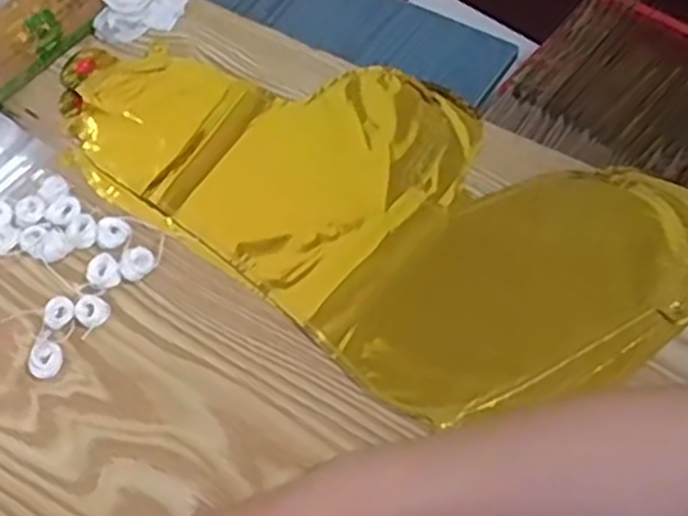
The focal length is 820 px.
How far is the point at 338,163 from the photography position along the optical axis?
0.581m

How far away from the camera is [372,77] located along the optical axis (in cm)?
60.5

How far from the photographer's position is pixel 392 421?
470 millimetres

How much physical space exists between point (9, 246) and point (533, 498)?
357mm

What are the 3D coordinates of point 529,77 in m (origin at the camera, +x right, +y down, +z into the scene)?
(0.214, -0.209, 0.950)

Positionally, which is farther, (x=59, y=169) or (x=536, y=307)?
(x=59, y=169)

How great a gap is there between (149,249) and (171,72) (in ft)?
0.512

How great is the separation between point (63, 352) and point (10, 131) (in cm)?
19.7

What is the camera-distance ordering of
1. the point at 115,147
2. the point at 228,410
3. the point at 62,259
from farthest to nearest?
1. the point at 115,147
2. the point at 62,259
3. the point at 228,410

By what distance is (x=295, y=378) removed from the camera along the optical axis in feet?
1.591

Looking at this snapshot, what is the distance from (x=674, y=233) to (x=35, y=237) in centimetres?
41.6

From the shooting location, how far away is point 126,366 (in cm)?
49.3

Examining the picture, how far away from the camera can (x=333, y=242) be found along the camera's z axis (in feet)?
1.745

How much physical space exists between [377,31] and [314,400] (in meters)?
0.362

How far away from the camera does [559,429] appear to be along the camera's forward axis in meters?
0.413

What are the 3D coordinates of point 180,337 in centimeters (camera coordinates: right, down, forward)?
(-10.1, 4.9, 50.3)

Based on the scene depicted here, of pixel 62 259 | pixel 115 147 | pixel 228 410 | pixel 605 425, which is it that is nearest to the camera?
pixel 605 425

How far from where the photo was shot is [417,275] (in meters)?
0.509

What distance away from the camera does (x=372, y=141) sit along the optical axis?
0.575m

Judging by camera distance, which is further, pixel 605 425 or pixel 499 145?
pixel 499 145

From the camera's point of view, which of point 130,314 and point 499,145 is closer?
point 130,314

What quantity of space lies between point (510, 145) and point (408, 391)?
0.669 feet

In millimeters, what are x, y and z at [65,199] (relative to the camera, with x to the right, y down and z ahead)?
(-189, -40, 552)
